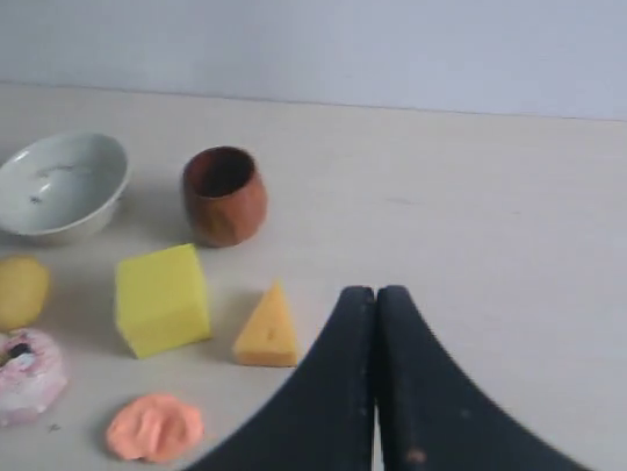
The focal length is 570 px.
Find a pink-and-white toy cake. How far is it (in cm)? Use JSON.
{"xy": [26, 377], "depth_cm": 43.3}
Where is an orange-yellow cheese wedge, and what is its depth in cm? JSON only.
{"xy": [268, 327], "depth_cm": 46.5}
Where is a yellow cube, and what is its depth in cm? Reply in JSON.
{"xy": [164, 300], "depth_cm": 45.3}
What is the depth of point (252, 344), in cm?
45.6
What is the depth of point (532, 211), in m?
0.588
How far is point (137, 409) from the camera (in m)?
0.442
